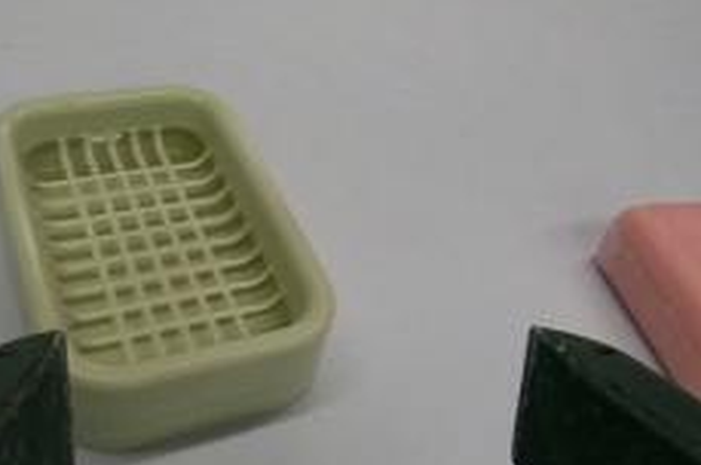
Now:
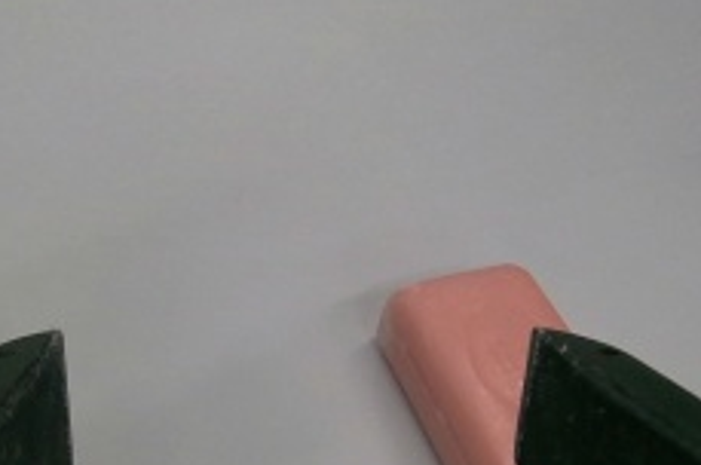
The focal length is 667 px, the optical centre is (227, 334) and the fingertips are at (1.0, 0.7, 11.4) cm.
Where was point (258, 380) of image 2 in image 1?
[496, 273]
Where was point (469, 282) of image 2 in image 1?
[693, 210]
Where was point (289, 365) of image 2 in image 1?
[521, 265]
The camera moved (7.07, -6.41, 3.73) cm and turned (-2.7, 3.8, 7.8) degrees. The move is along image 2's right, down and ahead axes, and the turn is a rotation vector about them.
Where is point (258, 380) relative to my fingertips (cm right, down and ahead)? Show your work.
In image 1: (496, 273)
Lens distortion: small
With the camera's turn undone = (496, 273) rotated by (2.7, -3.8, -7.8) degrees = (435, 211)
Shift in x = 435 - 258 = 177 px
Pixels from centre = 435 - 227 = 208 px
Depth = (focal length × move right - pixels from centre × move ahead) / shift = (667 × 7.07 - 208 × 3.73) / 177 = (4715.69 - 775.84) / 177 = 3939.85 / 177 = 22.3 cm
Right of the camera = (x - centre x) × depth / focal length = (258 - 227) × 22.3 / 667 = 1.0 cm
Down from the camera = (y - centre y) × depth / focal length = (380 - 334) × 22.3 / 667 = 1.5 cm
From the fingertips = (right, down, depth) - fingertips = (1.0, 1.5, 22.3) - (1.0, 0.7, 11.4) = (0.0, 0.8, 10.9) cm
Between the fingers? no
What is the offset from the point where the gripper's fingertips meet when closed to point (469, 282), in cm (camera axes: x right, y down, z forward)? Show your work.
In image 1: (693, 210)
Lens distortion: small
With the camera's turn undone = (693, 210) rotated by (2.7, -3.8, -7.8) degrees = (613, 126)
Shift in y = 126 - 282 = -156 px
Pixels from centre = 126 - 334 = -208 px
Depth = (focal length × move down - pixels from centre × move ahead) / shift = (667 × (-6.41) - (-208) × 3.73) / (-156) = (-4275.47 - (-775.84)) / (-156) = -3499.63 / (-156) = 22.4 cm
Right of the camera = (x - centre x) × depth / focal length = (469 - 227) × 22.4 / 667 = 8.1 cm
Down from the camera = (y - centre y) × depth / focal length = (282 - 334) × 22.4 / 667 = -1.7 cm
From the fingertips = (right, down, depth) - fingertips = (8.1, -1.7, 22.4) - (1.0, 0.7, 11.4) = (7.1, -2.4, 11.0) cm
Between the fingers? no
